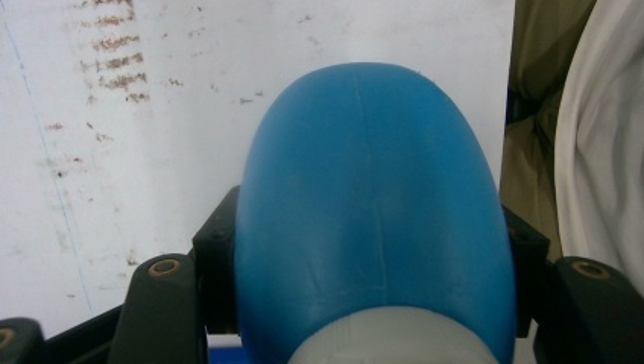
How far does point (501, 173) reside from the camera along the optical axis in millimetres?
339

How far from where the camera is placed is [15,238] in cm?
23.6

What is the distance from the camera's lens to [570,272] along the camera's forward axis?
0.228 ft

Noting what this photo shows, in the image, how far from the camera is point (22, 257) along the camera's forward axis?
0.24 meters

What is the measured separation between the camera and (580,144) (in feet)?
0.94

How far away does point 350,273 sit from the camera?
6.3 centimetres

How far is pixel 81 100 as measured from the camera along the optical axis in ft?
0.69

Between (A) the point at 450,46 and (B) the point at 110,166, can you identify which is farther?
(B) the point at 110,166

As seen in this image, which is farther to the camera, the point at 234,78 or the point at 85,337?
the point at 234,78

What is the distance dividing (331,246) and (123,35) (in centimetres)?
20.9

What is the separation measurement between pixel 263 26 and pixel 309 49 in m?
0.03

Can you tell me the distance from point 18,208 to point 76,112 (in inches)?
3.36

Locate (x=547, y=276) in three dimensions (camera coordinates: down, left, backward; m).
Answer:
(0.022, -0.052, -0.074)

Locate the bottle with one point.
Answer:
(372, 188)

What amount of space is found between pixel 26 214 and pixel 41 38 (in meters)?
0.12

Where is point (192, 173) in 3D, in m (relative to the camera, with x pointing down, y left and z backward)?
(-0.006, 0.087, -0.222)

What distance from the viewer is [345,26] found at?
19.7 centimetres
